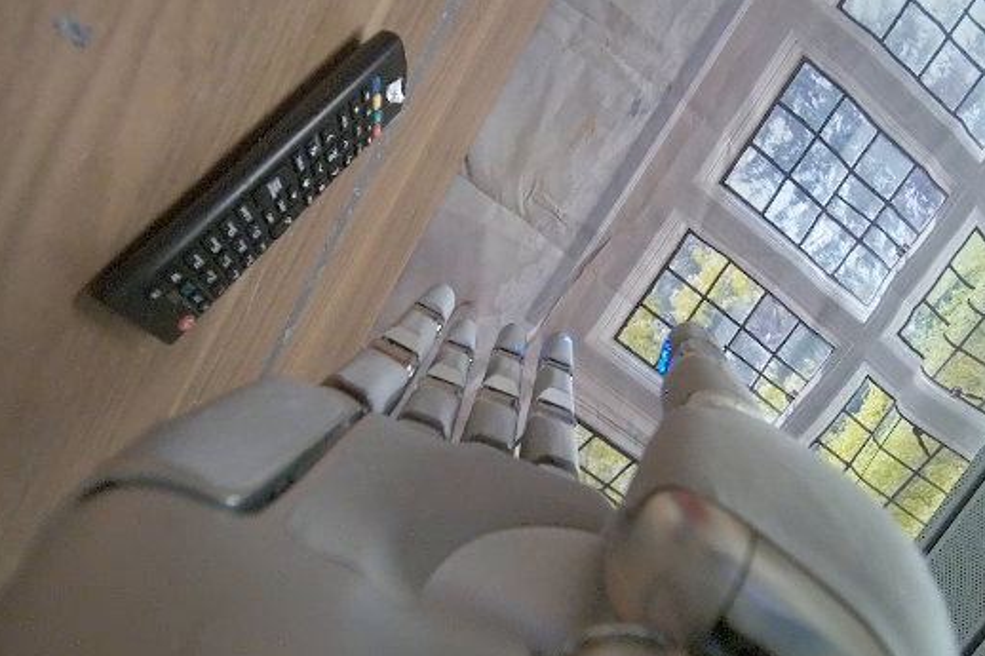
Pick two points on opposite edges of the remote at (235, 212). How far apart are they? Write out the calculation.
Real size: about 16.3 cm
Edge pixels: (127, 317), (402, 51)
Size in pixels = sqrt((402 - 127)^2 + (317 - 51)^2) = 383 px
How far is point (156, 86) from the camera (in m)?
0.13
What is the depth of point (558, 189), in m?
0.55
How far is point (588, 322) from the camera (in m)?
0.57
